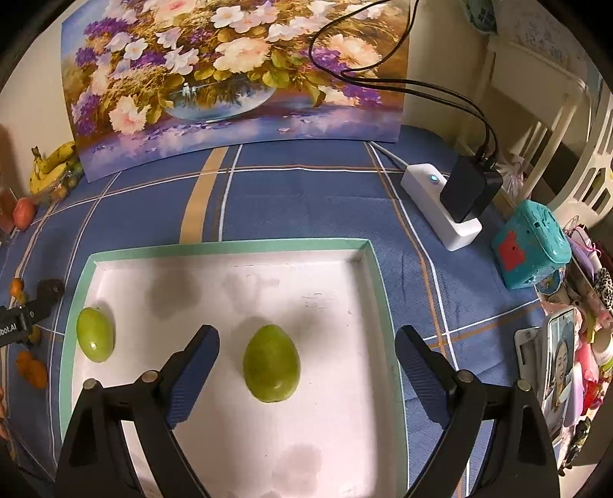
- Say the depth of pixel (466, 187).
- 0.183 m
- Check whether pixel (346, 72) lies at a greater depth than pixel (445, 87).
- no
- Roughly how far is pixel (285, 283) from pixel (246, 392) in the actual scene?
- 0.097 m
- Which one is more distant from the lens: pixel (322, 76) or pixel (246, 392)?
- pixel (322, 76)
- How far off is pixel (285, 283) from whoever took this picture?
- 0.201 m
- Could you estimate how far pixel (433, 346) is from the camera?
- 0.173 m
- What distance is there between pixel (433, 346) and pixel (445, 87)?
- 0.464 m
